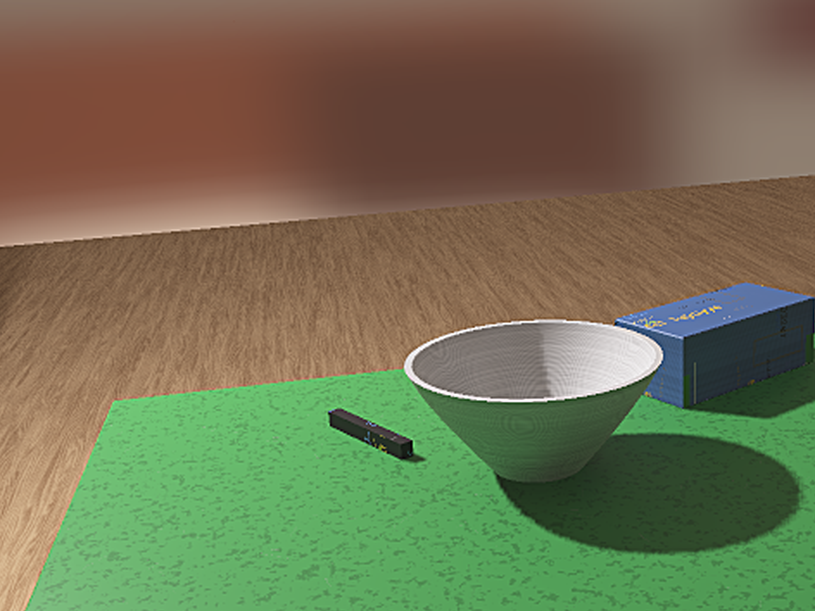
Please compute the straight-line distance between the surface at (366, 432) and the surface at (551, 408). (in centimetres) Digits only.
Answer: 16.7
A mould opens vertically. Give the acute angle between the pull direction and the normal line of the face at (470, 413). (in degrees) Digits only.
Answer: 60
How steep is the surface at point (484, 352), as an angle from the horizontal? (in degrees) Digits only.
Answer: 59
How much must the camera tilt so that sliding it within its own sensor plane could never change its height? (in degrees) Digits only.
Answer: 75
